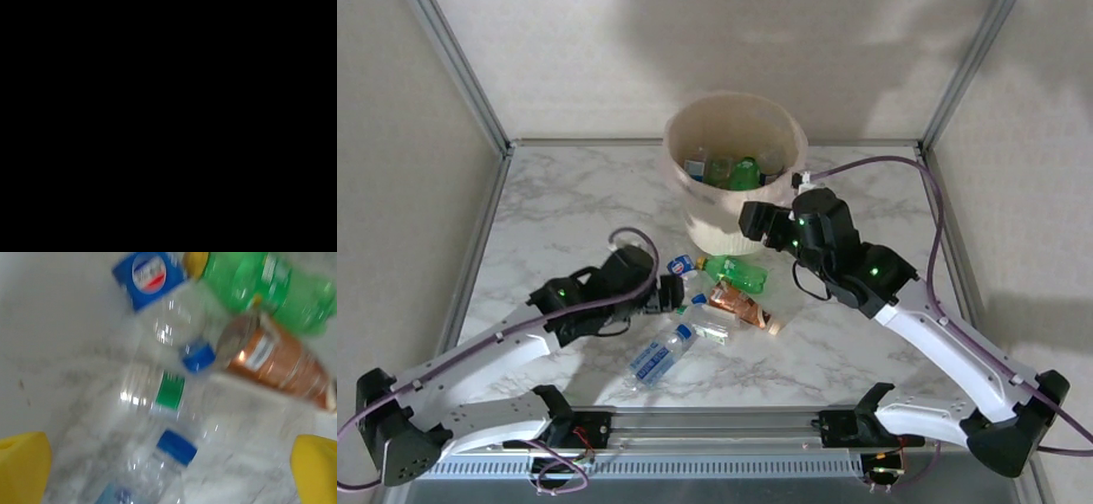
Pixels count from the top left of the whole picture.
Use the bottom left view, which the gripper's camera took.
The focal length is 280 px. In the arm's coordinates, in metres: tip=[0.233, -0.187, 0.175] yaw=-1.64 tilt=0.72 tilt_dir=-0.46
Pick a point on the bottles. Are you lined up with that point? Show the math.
Bottles: pixel (260, 282)
Spot straight below the gripper: (115, 418)
Offset right in the image ≈ 0.114 m
Offset up in the image ≈ 0.120 m
Image right, in the arm's axes = (cos(yaw), sin(yaw)) = (cos(-1.64), sin(-1.64)) = (-0.069, -0.998)
Image up, in the arm's axes = (-sin(yaw), cos(yaw)) = (0.998, -0.069)
Move = offset right × image right + offset up × image up = 0.114 × (-0.069, -0.998) + 0.120 × (0.998, -0.069) = (0.112, -0.122) m
Goal = tip + move = (0.233, -0.187) + (0.112, -0.122) = (0.345, -0.309) m
Length of the move = √(0.112² + (-0.122)²) = 0.166 m
Lined up (within 0.02 m)? 0.166 ≥ 0.02, so no
